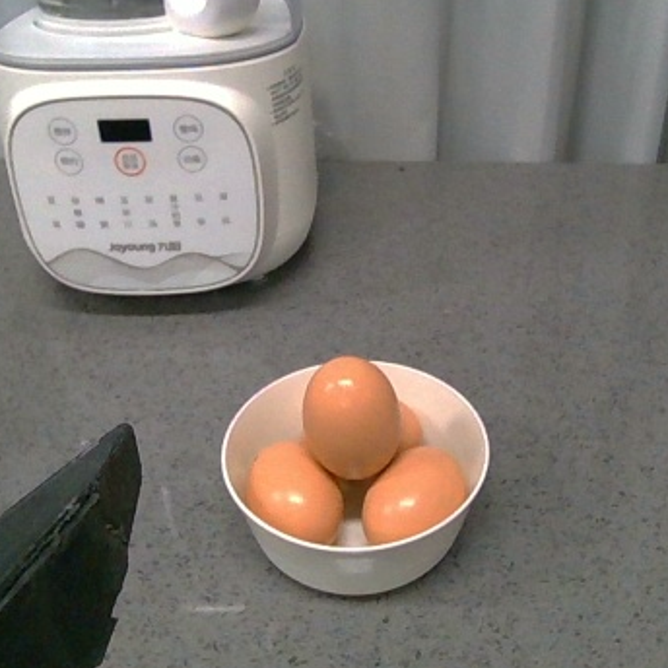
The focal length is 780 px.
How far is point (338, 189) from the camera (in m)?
0.68
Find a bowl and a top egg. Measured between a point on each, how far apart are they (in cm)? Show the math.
Bowl: at (348, 567), depth ≈ 30.9 cm
Top egg: at (352, 422), depth ≈ 32.3 cm
Offset in the image plane ≈ 5.6 cm
Depth offset = 32.3 − 30.9 = 1.4 cm
Total distance = √(offset in the image plane² + depth offset²) = √(5.6² + 1.4²) = 5.8 cm
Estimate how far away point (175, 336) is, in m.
0.50
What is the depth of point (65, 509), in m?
0.08
